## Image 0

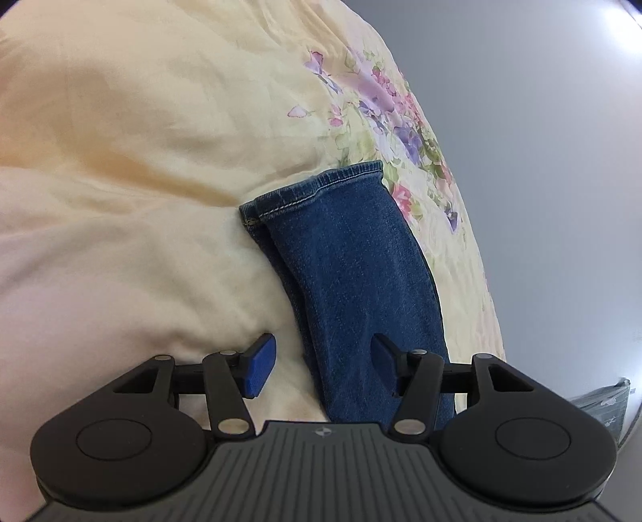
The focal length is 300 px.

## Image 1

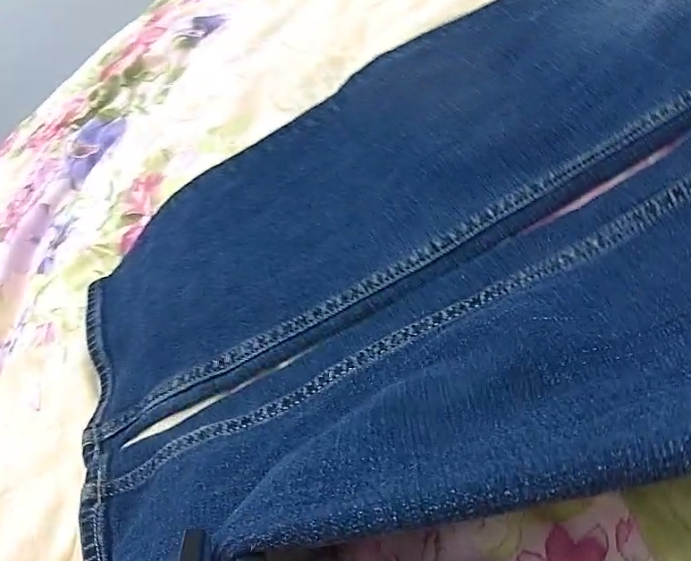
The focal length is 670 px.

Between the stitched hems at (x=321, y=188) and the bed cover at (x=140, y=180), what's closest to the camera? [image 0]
bed cover
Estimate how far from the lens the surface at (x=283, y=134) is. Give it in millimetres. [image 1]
417
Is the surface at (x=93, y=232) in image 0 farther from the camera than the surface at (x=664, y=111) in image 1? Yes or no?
no
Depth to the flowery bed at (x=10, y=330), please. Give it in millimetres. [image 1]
510
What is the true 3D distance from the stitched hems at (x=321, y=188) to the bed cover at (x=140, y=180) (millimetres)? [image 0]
111
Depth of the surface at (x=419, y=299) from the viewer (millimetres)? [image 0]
271
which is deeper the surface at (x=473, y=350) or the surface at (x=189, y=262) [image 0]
surface at (x=473, y=350)
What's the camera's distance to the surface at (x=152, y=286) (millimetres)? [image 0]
97
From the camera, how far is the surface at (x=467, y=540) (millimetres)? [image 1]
206
